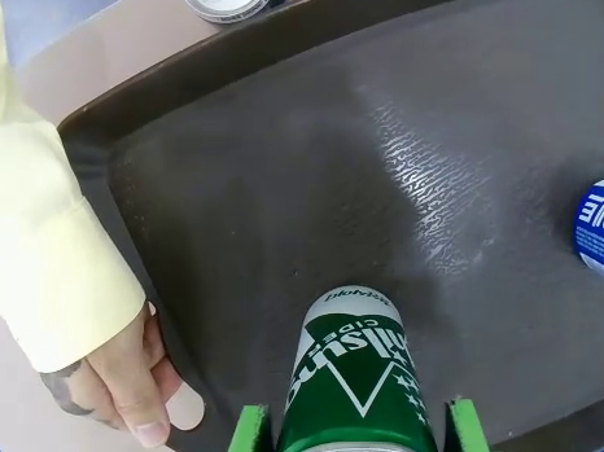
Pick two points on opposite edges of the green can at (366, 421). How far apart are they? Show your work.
Physical size ≈ 4.2 cm
Endpoints: (281, 433), (426, 414)
Apparent size = √((426 − 281)² + (433 − 414)²) = 146 px
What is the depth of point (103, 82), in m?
0.37
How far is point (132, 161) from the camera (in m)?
0.23
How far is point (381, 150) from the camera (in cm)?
21.8
